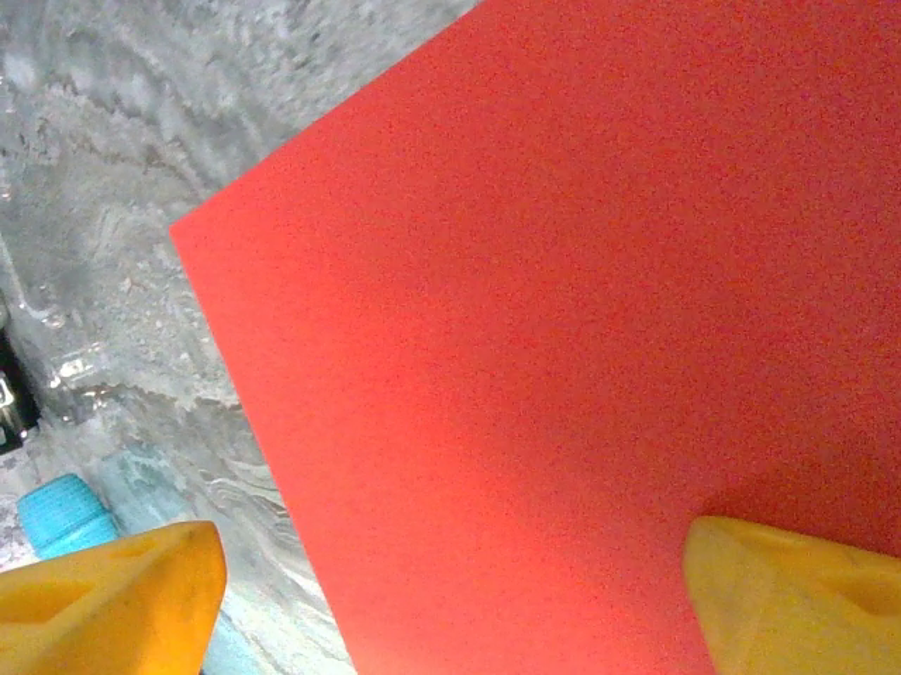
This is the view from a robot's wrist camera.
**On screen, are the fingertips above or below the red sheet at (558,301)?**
In the photo, the fingertips are below the red sheet at (558,301).

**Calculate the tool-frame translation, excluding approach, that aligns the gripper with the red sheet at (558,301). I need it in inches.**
It's 0.7 in right and 1.5 in up in the gripper's frame.

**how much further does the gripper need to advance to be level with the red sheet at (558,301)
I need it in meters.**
0.018 m from the fingertips.

